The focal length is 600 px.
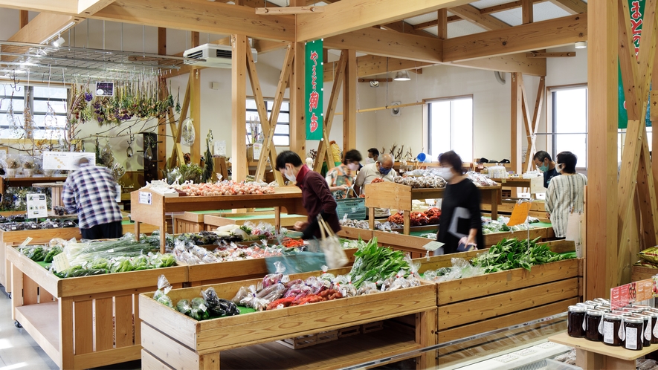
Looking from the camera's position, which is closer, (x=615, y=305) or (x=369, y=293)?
(x=615, y=305)

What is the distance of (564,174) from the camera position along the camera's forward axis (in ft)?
21.2

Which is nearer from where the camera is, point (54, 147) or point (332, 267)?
point (332, 267)

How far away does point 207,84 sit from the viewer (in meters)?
15.5

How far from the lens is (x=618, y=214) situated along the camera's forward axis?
16.1 ft

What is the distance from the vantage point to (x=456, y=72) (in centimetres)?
1636

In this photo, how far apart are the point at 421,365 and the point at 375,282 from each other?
1664 millimetres

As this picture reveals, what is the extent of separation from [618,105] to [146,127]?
11.7 meters

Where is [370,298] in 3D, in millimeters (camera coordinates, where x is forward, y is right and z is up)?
(3871, 270, -736)

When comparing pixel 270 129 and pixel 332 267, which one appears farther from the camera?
pixel 270 129

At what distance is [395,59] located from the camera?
13.9 meters

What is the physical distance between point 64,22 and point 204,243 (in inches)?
135

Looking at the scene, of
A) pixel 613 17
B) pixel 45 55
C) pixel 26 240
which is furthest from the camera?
pixel 45 55

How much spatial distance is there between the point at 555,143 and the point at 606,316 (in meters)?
12.4

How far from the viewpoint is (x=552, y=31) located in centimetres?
951

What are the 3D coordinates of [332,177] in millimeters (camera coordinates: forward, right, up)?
(8273, 52, 108)

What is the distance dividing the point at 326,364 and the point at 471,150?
1329 centimetres

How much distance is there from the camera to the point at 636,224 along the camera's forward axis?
518 centimetres

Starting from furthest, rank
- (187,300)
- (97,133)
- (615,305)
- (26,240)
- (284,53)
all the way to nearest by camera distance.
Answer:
(284,53), (97,133), (26,240), (187,300), (615,305)

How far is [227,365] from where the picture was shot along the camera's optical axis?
12.1 ft

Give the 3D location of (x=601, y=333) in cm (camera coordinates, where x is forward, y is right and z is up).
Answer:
(277, 126, -69)

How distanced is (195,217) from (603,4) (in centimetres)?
571

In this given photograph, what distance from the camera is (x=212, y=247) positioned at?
19.5 feet
